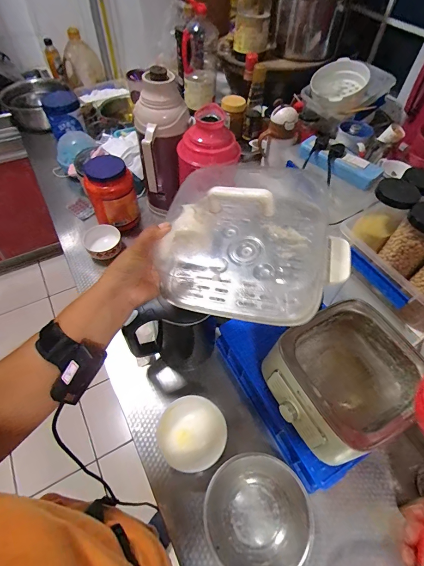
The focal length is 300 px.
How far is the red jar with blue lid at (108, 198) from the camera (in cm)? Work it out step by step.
Edges: (104, 155), (121, 233)
Actual size ≈ 24.6 cm
Apparent size = √((121 − 104)² + (233 − 155)²) = 80 px
Distance = focal length × actual size ÷ apparent size = 300 × 24.6 ÷ 80 = 92.2 cm
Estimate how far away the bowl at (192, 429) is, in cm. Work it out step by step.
Edges: (192, 395), (192, 473)
Actual size ≈ 15.7 cm
Apparent size = 473 − 395 = 78 px
Distance = focal length × actual size ÷ apparent size = 300 × 15.7 ÷ 78 = 60.4 cm
